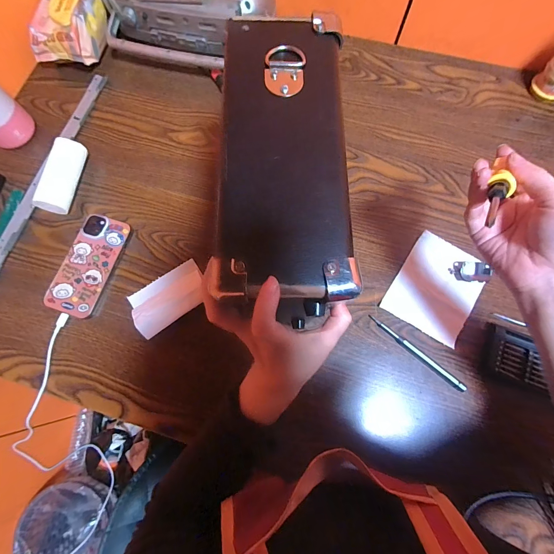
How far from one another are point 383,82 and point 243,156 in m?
0.423

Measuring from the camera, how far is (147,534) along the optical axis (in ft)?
0.928

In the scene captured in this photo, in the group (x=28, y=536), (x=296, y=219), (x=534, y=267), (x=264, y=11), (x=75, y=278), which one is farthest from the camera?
(x=28, y=536)

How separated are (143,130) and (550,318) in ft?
1.862

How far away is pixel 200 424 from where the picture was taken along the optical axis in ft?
1.167

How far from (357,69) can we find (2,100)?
54.3 centimetres

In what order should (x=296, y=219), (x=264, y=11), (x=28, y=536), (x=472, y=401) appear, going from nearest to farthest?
(x=296, y=219) < (x=472, y=401) < (x=264, y=11) < (x=28, y=536)

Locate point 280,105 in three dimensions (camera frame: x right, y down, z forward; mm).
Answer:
(2, -130, 222)

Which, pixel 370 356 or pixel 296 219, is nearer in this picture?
pixel 296 219

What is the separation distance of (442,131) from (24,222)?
65.5 centimetres

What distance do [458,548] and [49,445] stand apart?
1.179 m

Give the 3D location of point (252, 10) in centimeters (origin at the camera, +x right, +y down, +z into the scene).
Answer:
(-3.6, -39.7, 43.5)

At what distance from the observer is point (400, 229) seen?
0.429m

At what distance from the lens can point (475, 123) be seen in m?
0.467

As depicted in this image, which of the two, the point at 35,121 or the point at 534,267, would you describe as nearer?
the point at 534,267

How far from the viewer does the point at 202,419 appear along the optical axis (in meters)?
0.358

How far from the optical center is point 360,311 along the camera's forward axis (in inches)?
15.65

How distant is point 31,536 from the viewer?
80.2 cm

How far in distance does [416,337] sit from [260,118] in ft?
1.072

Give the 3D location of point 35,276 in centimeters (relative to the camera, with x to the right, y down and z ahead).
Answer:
(-34.2, 0.0, 41.3)

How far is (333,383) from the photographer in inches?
14.63

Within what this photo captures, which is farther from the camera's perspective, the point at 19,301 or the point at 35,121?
the point at 35,121

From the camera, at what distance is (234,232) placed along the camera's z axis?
0.640 feet
